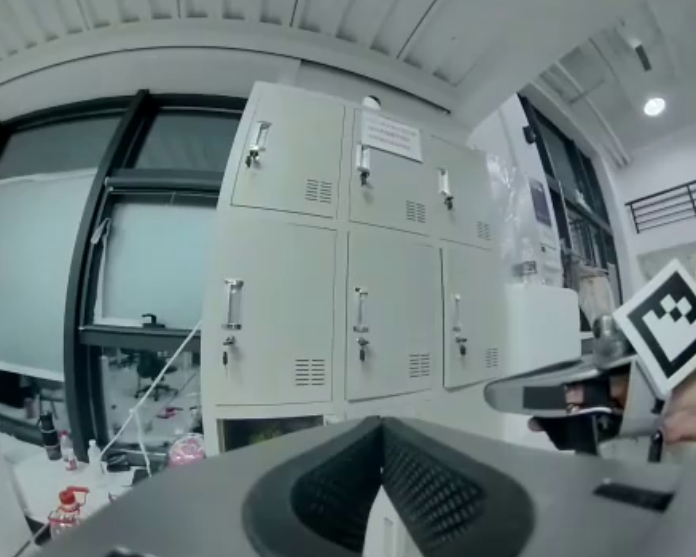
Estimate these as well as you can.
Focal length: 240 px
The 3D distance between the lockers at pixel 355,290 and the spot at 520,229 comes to 88.8 centimeters.
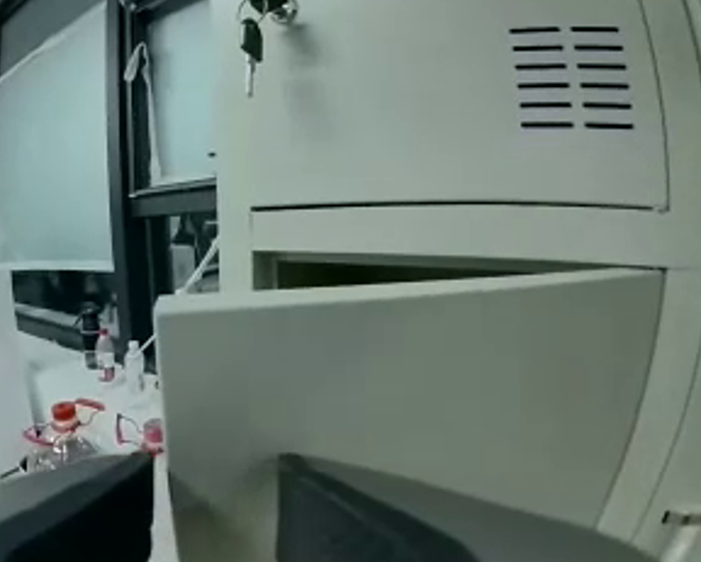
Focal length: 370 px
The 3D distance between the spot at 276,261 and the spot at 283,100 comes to 11.7 centimeters.
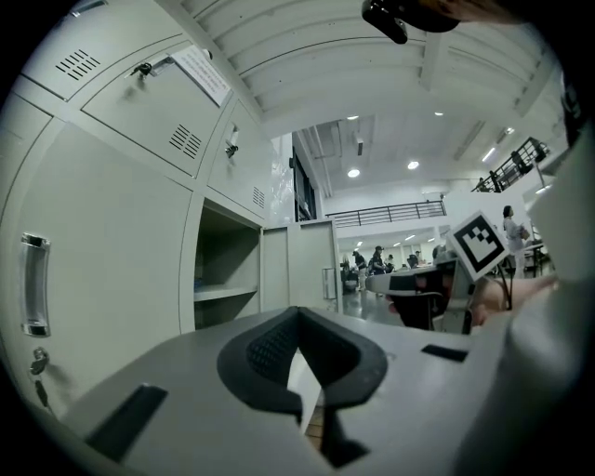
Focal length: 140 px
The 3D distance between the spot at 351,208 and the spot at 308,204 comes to 251.6 centimeters.
